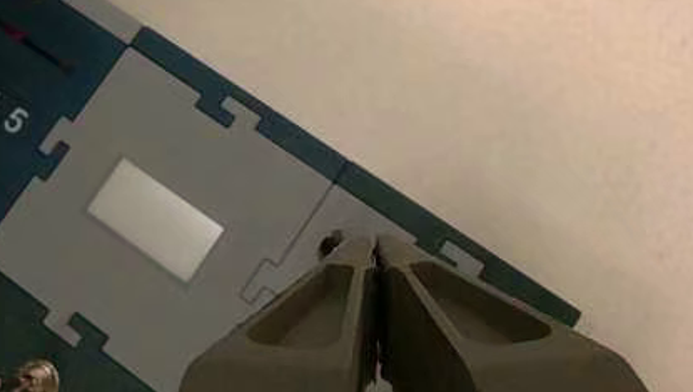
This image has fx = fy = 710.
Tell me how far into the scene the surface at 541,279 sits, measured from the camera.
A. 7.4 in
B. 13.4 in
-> B. 13.4 in
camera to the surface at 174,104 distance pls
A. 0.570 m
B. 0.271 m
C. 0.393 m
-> B. 0.271 m
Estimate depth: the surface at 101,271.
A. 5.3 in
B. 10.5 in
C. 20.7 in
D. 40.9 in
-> B. 10.5 in
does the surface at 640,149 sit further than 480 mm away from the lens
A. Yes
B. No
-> B. No
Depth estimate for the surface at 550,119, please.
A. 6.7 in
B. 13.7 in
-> B. 13.7 in
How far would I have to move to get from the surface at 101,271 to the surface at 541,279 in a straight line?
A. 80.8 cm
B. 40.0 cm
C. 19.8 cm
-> C. 19.8 cm
